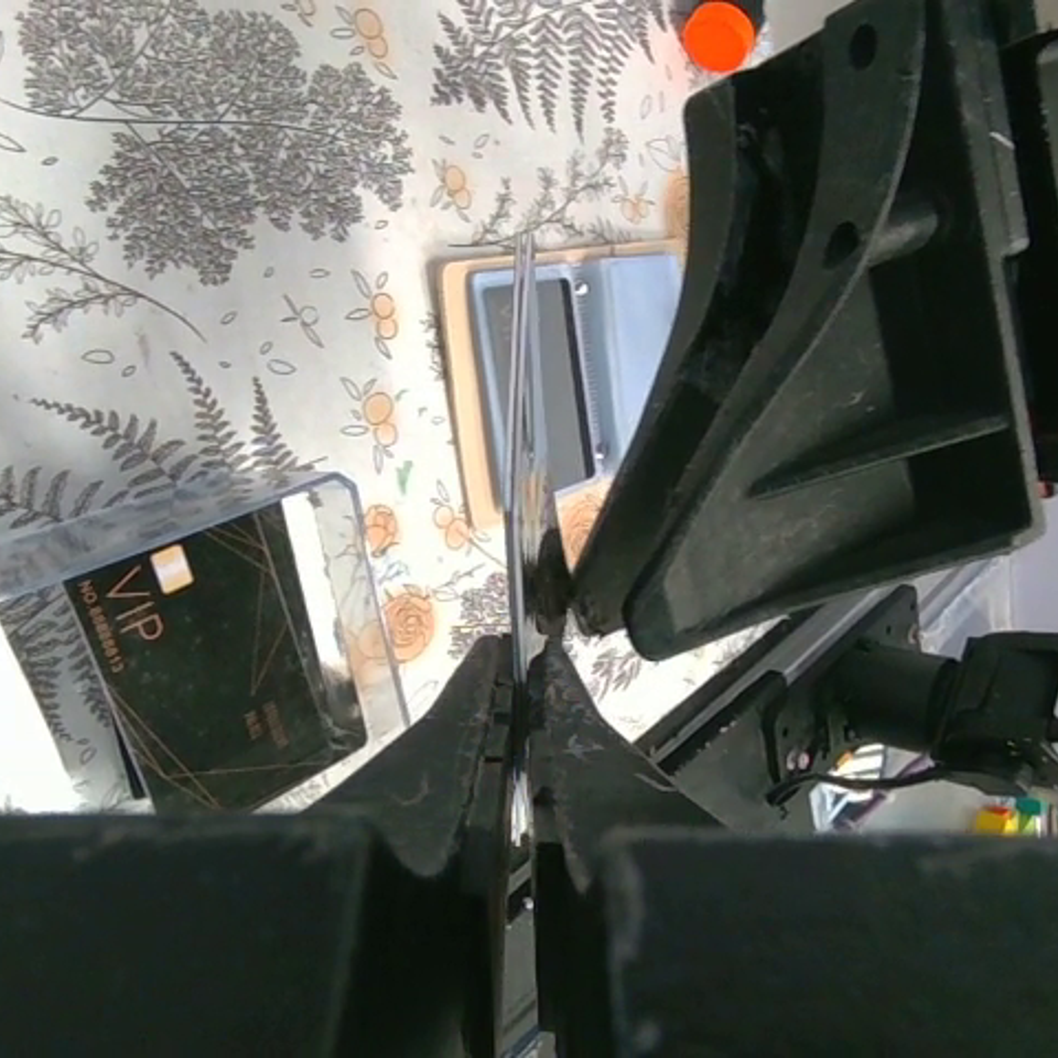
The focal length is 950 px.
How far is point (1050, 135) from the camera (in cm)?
16.1
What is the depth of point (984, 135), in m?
0.158
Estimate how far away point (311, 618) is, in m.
0.279
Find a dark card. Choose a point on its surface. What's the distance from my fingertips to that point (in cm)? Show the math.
Where the fingertips would meet: pixel (517, 659), depth ≈ 14.9 cm
Dark card: pixel (192, 611), depth ≈ 25.1 cm
Forward = object depth - fingertip depth = 25.1 - 14.9 = 10.2 cm
Right of the fingertips ≈ -8.7 cm
Down from the fingertips ≈ 0.0 cm
Distance = √(forward² + right² + down²) = √(10.2² + (-8.7)² + 0.0²) = 13.4 cm
